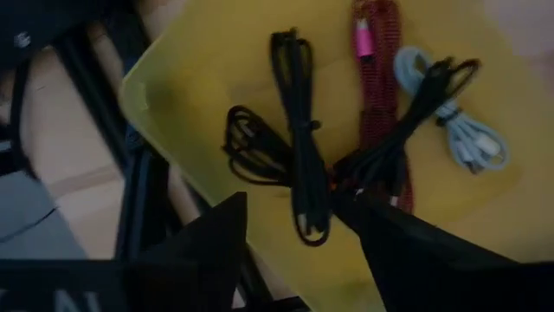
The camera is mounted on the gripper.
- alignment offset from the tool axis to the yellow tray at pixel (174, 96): Left 10 cm, up 2 cm
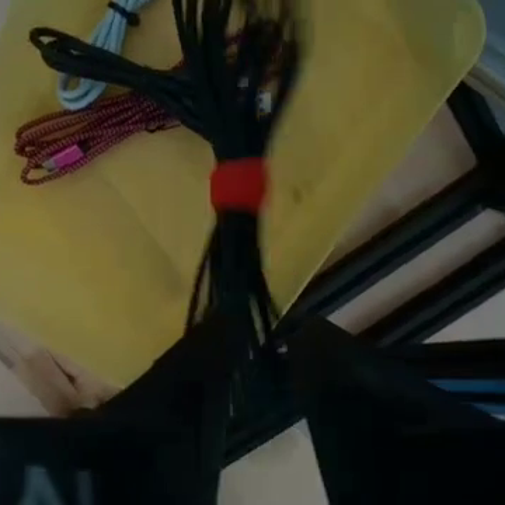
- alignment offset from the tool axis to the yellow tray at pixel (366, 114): Right 8 cm, up 4 cm
